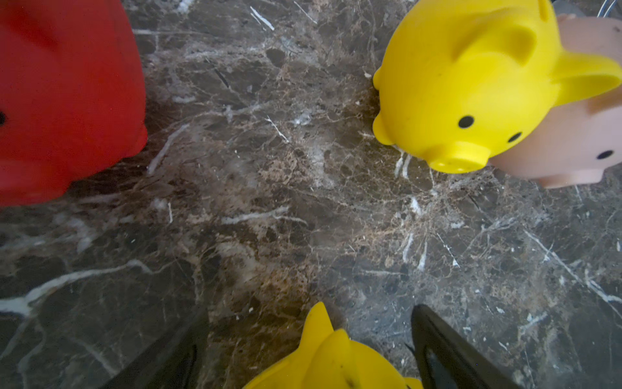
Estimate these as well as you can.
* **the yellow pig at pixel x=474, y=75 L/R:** Right.
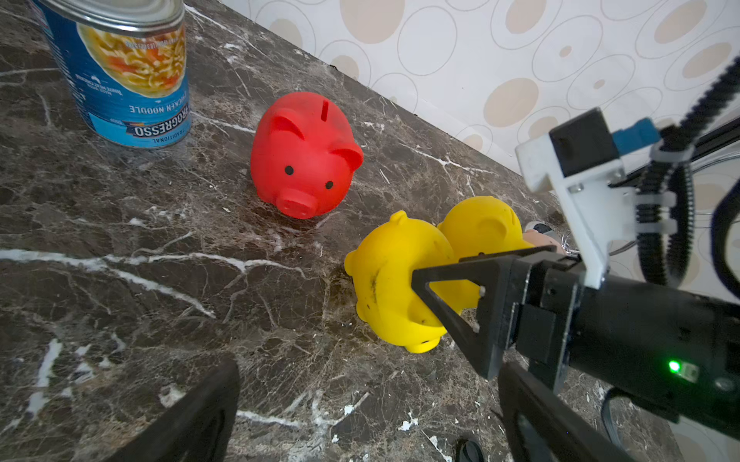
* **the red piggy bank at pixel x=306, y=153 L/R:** Left.
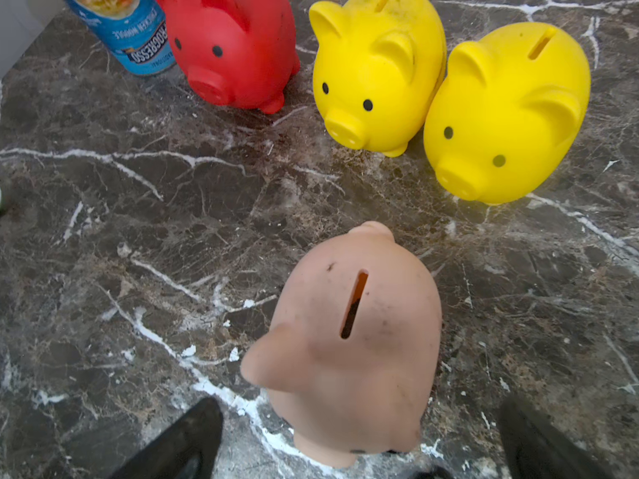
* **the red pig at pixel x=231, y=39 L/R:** Left.
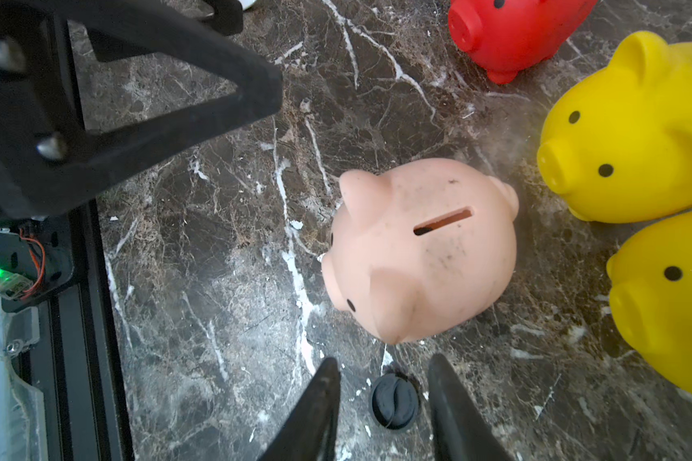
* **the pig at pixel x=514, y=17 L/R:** Right.
